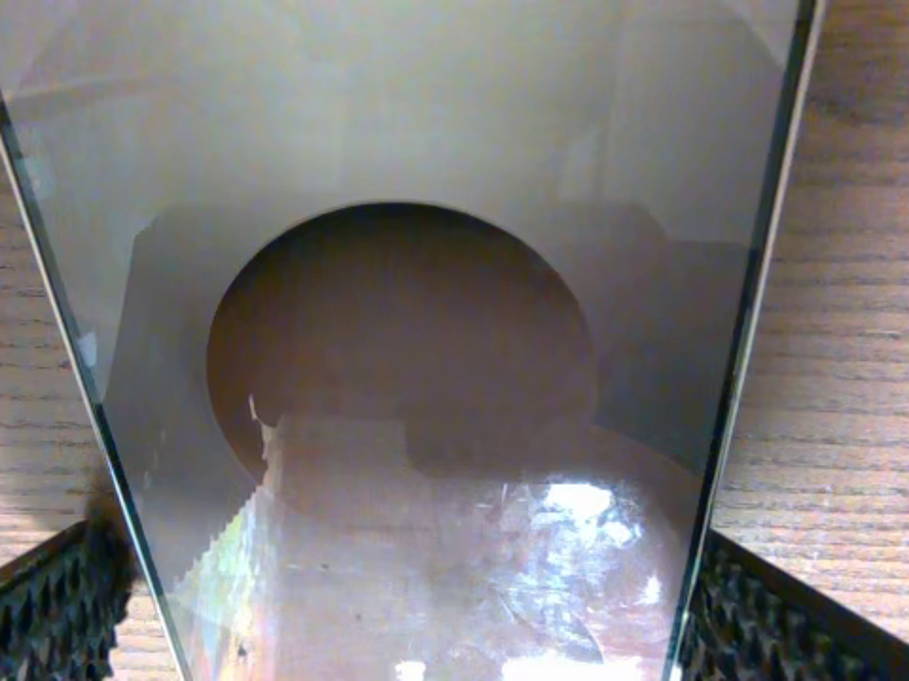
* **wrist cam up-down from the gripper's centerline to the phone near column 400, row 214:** 2 in up
